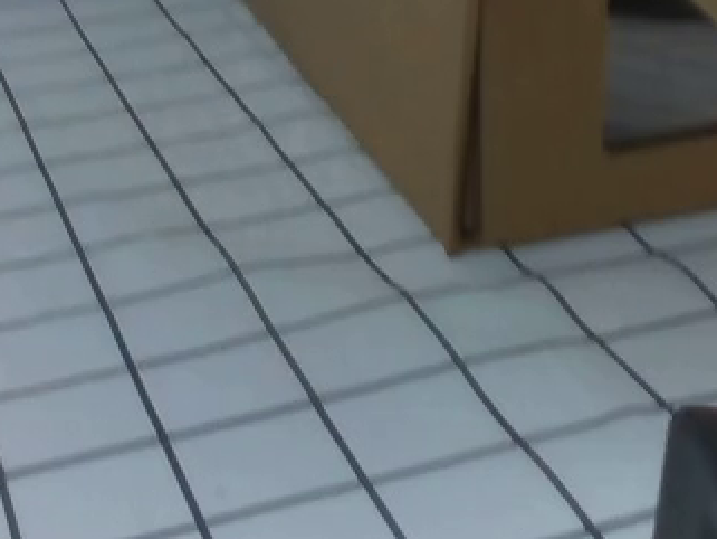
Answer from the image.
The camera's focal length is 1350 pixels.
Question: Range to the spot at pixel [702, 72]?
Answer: 528 millimetres, roughly.

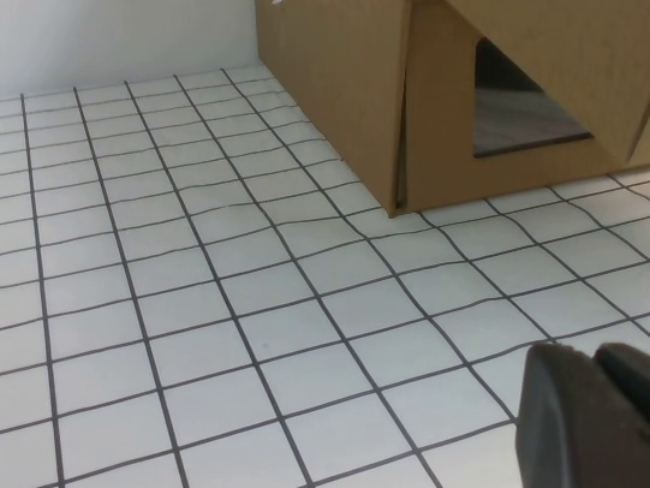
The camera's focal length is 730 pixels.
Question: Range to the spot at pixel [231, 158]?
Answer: 573 millimetres, roughly.

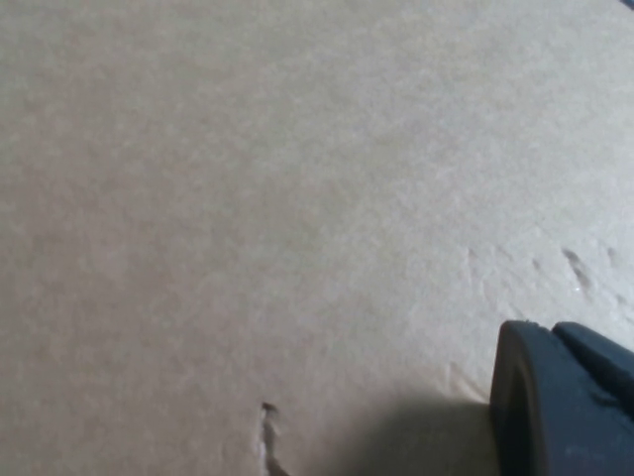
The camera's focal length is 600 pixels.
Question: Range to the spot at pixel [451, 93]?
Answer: 233 millimetres, roughly.

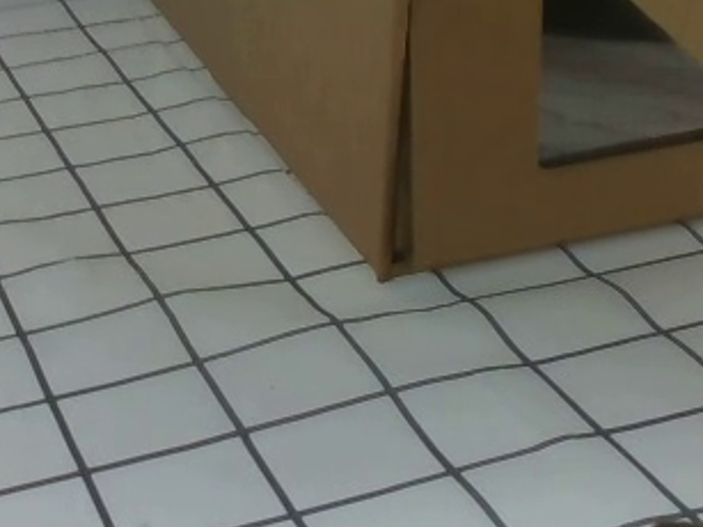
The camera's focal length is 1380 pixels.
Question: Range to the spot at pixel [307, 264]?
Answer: 506 millimetres, roughly.

